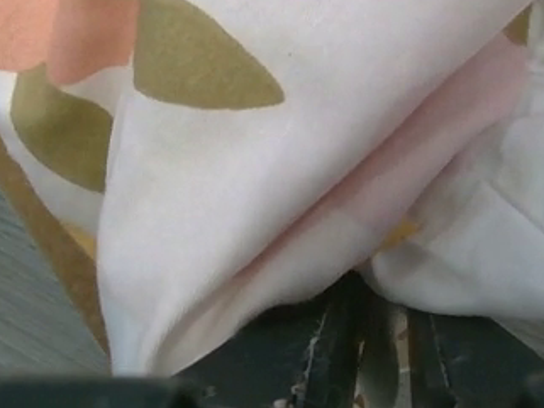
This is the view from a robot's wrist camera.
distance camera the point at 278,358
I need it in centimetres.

8.9 cm

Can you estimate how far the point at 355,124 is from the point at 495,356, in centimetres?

3.3 cm

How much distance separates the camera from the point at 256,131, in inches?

3.6 in

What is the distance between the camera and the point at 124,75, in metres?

0.117 m

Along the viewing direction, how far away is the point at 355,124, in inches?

3.4 in

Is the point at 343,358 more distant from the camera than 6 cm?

Yes

